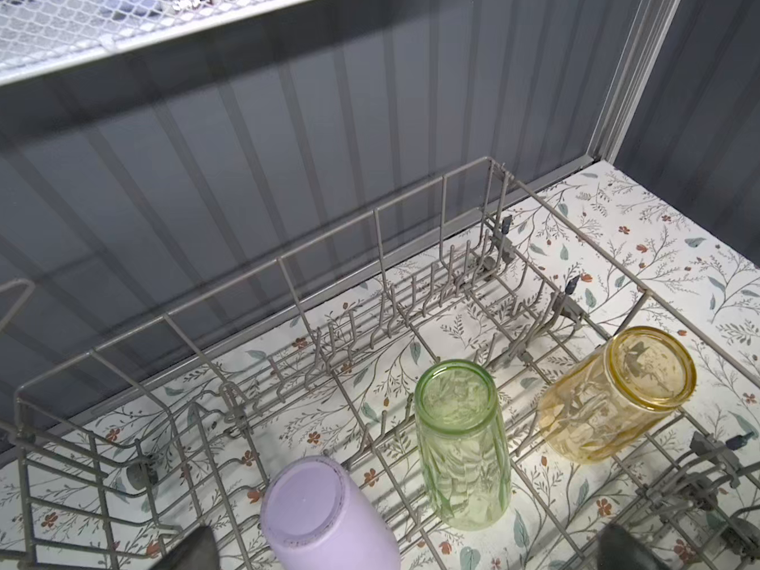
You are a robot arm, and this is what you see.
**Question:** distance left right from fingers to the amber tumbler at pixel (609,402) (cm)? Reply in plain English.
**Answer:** Lining my fingers up with the amber tumbler at pixel (609,402) takes a sideways move of 15.1 centimetres to the right.

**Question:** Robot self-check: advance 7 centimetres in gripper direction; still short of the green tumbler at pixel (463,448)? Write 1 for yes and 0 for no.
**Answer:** 1

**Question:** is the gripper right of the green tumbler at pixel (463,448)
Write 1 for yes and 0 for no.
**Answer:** 0

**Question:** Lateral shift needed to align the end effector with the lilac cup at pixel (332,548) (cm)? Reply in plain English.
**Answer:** The lateral offset of the lilac cup at pixel (332,548) from the gripper fingertips is 4.6 centimetres to the left.

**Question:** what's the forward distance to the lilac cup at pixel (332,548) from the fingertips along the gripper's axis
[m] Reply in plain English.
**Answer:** The lilac cup at pixel (332,548) lies ahead of the gripper tips, along the gripper axis, by 0.091 metres.

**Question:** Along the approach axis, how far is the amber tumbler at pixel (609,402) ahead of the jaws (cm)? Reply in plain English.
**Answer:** Along the tool axis, the amber tumbler at pixel (609,402) sits beyond the tool tip by 16.6 centimetres.

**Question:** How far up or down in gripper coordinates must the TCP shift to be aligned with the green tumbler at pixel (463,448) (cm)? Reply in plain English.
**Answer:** For the arm to point straight at the green tumbler at pixel (463,448), its up/down shift in gripper coordinates is 10.0 centimetres down.

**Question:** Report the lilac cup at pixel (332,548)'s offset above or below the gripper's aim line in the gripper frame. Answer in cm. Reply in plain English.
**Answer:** The TCP, moving up or down in gripper coordinates to center on the lilac cup at pixel (332,548), needs to go 13.3 centimetres down.

